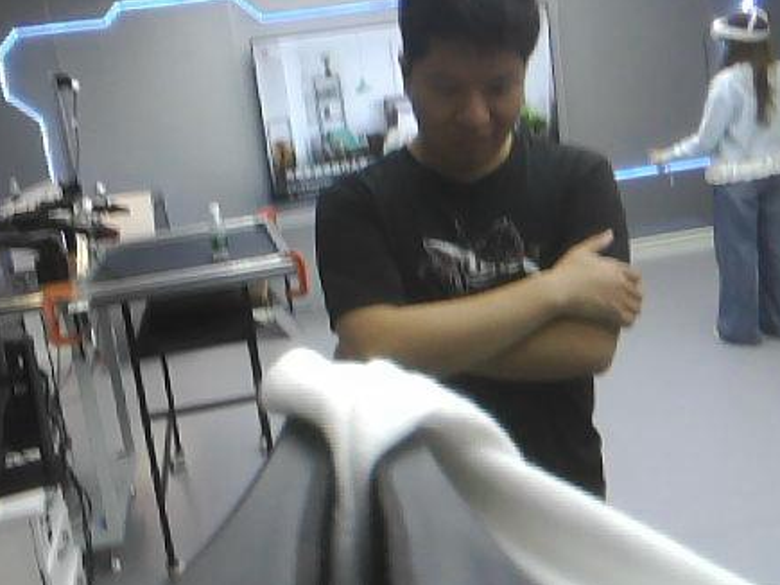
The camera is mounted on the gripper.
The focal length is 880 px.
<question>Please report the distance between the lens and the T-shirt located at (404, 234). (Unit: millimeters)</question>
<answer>1052 millimeters.</answer>
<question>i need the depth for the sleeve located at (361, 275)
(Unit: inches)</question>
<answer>39.8 inches.</answer>
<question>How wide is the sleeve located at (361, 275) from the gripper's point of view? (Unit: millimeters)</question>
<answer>85 millimeters.</answer>
